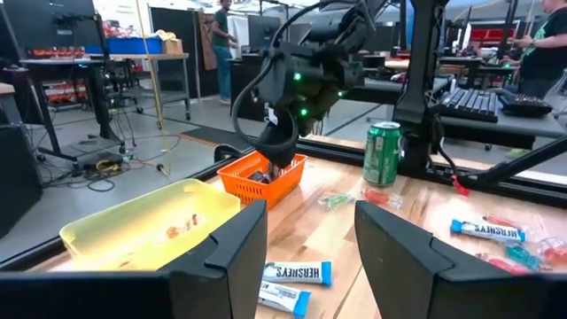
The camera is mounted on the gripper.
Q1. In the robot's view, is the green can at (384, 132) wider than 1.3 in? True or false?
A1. true

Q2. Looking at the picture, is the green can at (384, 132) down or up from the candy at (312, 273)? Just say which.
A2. up

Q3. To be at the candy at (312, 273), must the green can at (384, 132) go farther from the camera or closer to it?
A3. closer

